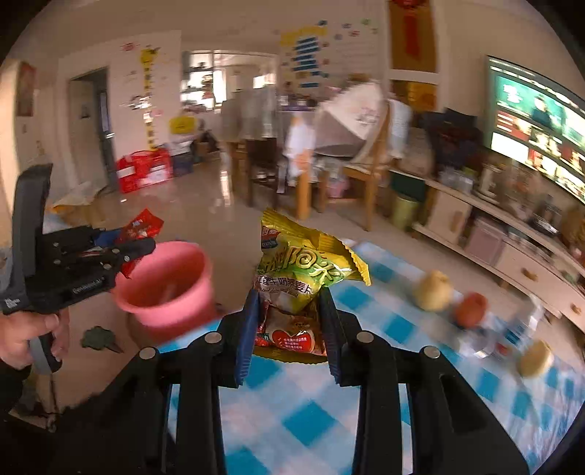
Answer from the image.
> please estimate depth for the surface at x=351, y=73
approx. 1.57 metres
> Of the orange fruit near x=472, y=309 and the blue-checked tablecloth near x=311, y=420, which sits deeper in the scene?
the orange fruit
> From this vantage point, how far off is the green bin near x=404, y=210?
approx. 1.45 metres
